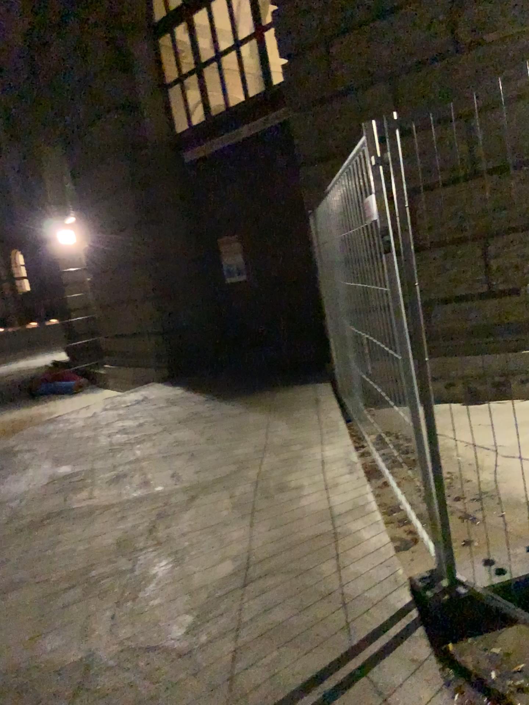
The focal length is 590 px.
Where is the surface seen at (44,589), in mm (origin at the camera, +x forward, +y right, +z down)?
(2945, -1098, 1226)

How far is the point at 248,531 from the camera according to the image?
314 centimetres

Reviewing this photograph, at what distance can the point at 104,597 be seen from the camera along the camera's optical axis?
277 centimetres

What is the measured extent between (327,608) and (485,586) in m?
0.62

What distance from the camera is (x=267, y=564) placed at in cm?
279

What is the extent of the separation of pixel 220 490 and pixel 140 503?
1.71ft

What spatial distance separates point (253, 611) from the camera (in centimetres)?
245

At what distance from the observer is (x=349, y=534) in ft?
9.68

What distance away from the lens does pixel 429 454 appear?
2.31 m

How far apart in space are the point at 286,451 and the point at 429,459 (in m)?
2.04

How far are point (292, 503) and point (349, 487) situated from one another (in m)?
0.37

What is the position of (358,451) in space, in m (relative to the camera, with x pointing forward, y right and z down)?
(4.00, 0.65, 0.73)

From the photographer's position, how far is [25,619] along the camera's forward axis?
8.88 feet

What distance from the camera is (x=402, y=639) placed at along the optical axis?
2156 mm

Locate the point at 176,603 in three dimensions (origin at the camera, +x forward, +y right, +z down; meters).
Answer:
(2.62, -0.39, 1.15)

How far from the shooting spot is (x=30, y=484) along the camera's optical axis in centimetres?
452
